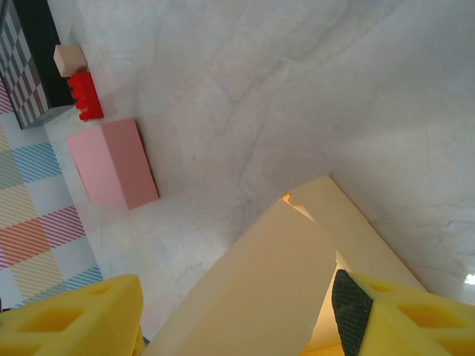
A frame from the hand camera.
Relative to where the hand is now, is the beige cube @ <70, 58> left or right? left
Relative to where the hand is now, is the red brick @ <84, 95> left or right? left
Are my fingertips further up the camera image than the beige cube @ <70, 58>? no
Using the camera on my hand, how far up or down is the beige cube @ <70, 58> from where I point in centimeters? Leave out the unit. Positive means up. 4.7
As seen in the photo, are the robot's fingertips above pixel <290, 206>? no
